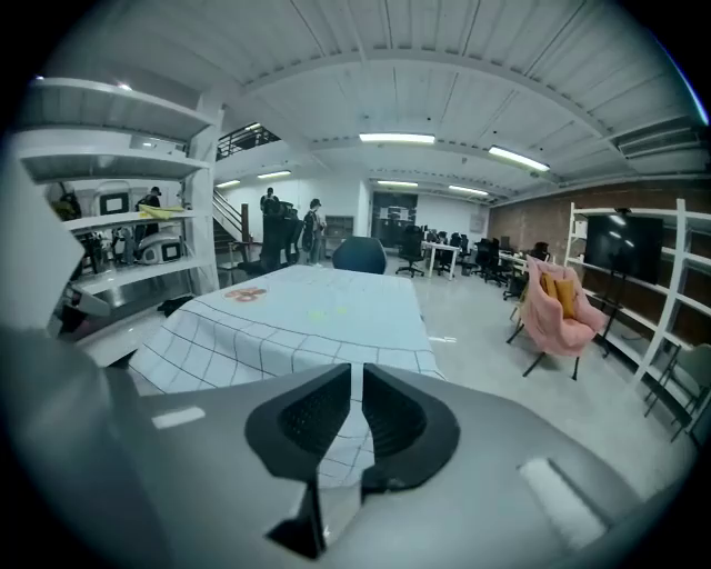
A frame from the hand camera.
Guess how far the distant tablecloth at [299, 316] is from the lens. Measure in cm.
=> That's 39.2 centimetres.
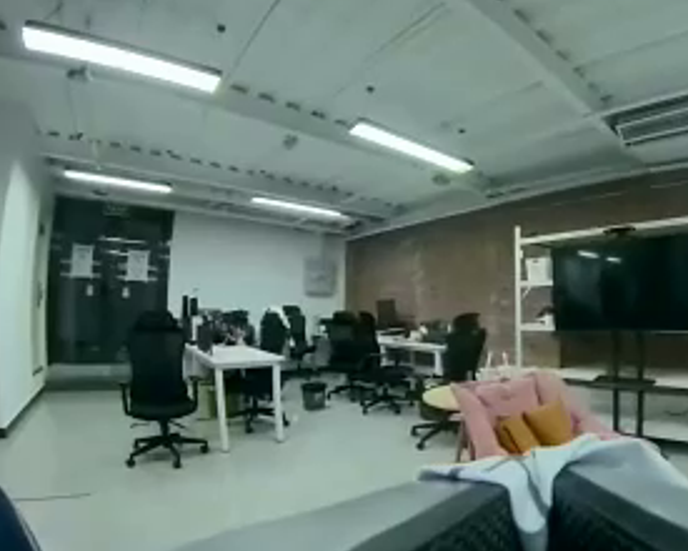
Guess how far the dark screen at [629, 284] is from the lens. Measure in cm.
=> That's 212.0 centimetres.
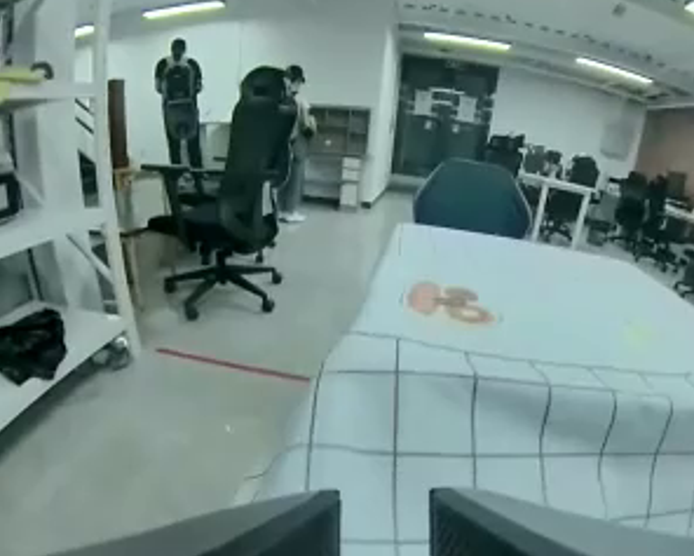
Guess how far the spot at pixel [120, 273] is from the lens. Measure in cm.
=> That's 119.7 centimetres.
